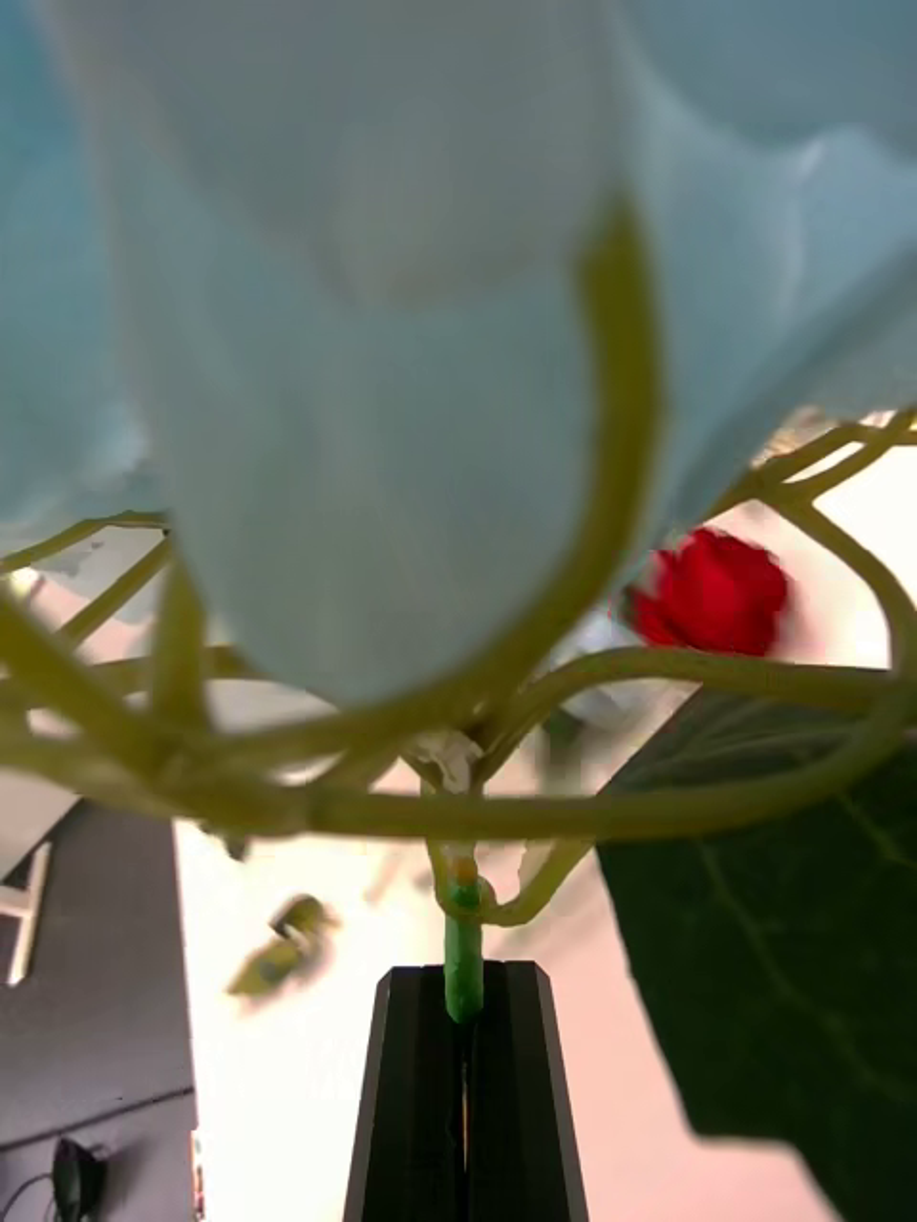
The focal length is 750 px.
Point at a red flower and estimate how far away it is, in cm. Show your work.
Position in the image: (715, 592)
Endpoints: (657, 583), (788, 599)
Span in the image = sqrt((788 - 657)**2 + (599 - 583)**2) = 132 px
Physical span ~ 6.9 cm
Distance from the camera = focal length * physical span / span in the image = 750 * 6.9 / 132 = 39.2 cm
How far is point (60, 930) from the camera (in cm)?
264.9
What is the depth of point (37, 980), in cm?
257.3
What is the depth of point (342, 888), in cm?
56.2
